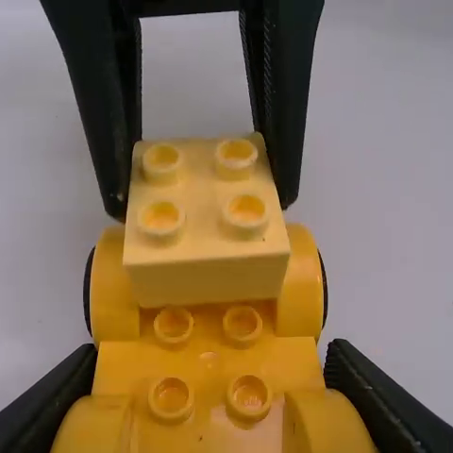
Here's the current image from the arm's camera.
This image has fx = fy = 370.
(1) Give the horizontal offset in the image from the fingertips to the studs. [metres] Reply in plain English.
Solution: Just about 0.009 meters left.
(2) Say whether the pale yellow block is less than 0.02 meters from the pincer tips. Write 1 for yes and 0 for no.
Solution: 0
